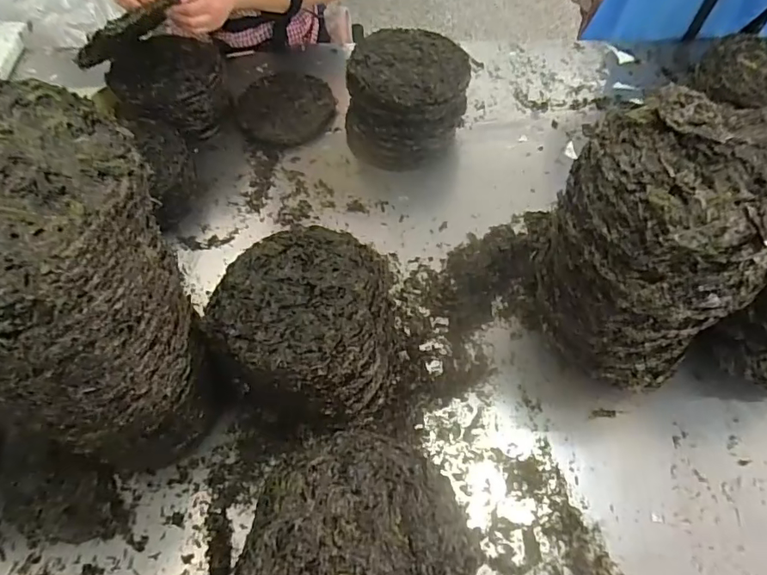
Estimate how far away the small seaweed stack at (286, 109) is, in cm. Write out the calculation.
Edge pixels: (235, 110), (337, 110)
Real size ≈ 19.9 cm
Size in pixels = 337 - 235 = 102 px
Focal length ≈ 490 px
Distance = focal length * real size / size in pixels = 490 * 19.9 / 102 = 95.6 cm
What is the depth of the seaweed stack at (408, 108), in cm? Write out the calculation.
Edge pixels: (405, 28), (405, 170)
Real size ≈ 25.2 cm
Size in pixels = 170 - 28 = 142 px
Distance = focal length * real size / size in pixels = 490 * 25.2 / 142 = 87.0 cm
